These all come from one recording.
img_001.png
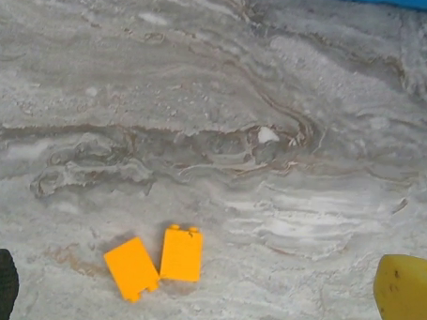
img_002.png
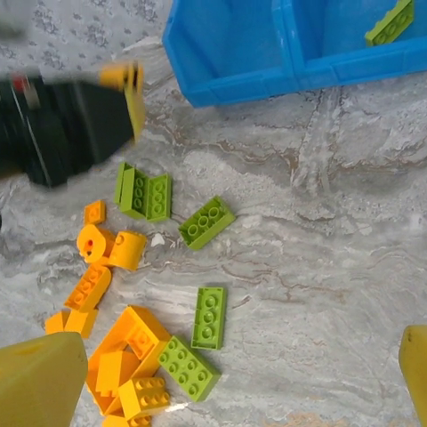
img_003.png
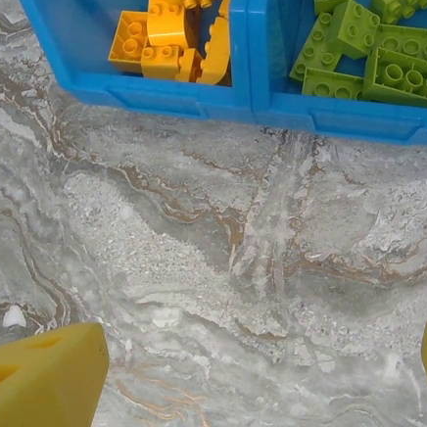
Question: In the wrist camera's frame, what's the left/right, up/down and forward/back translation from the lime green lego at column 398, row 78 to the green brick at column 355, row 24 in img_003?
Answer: Left by 2.7 cm, up by 4.5 cm, forward by 1.6 cm

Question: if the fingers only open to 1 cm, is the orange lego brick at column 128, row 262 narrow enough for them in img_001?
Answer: No

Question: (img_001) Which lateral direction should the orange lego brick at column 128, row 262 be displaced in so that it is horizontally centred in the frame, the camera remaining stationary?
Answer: Right

